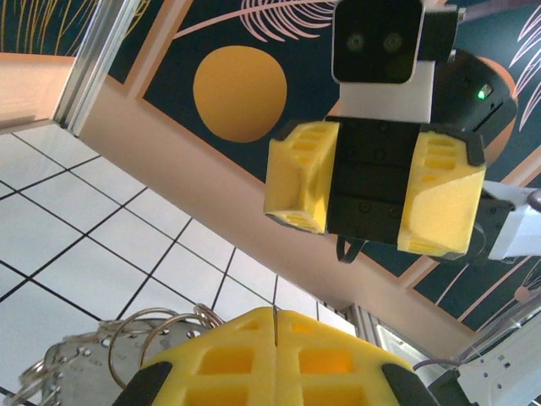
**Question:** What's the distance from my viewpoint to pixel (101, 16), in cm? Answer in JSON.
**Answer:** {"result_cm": 56.8}

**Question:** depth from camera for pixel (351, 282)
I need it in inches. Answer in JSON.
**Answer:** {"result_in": 29.8}

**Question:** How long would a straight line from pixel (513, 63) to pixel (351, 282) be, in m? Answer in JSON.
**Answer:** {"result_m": 0.513}

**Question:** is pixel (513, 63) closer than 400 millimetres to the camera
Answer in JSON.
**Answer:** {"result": false}

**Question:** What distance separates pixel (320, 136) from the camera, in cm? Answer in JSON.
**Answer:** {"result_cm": 15.5}

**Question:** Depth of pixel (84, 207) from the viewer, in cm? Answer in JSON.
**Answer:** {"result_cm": 48.1}

